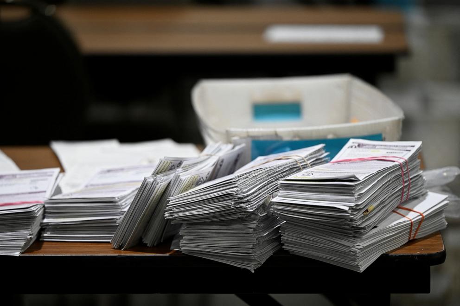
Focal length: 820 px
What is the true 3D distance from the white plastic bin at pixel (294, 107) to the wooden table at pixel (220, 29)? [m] 1.0 m.
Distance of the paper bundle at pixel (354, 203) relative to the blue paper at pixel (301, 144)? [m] 0.2 m.
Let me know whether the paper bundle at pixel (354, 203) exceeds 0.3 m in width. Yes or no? No.
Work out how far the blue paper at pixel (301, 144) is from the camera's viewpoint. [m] 1.2 m.
